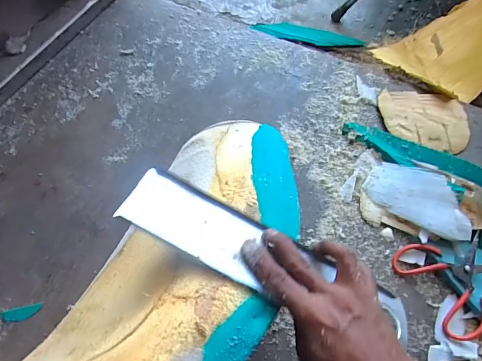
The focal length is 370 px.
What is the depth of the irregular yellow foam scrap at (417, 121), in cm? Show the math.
Edges: (378, 108), (470, 130)
True size ≈ 19.6 cm
Size in the image = √((470 − 378)² + (130 − 108)²) = 95 px
Distance = focal length × true size / size in the image = 370 × 19.6 / 95 = 76.3 cm
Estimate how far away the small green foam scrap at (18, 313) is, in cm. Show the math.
Edges: (0, 316), (41, 307)
True size ≈ 6.8 cm
Size in the image = √((41 − 0)² + (316 − 307)²) = 42 px
Distance = focal length × true size / size in the image = 370 × 6.8 / 42 = 59.9 cm
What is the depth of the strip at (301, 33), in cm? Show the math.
Edges: (255, 24), (364, 46)
True size ≈ 33.3 cm
Size in the image = √((364 − 255)² + (46 − 24)²) = 111 px
Distance = focal length × true size / size in the image = 370 × 33.3 / 111 = 111.0 cm
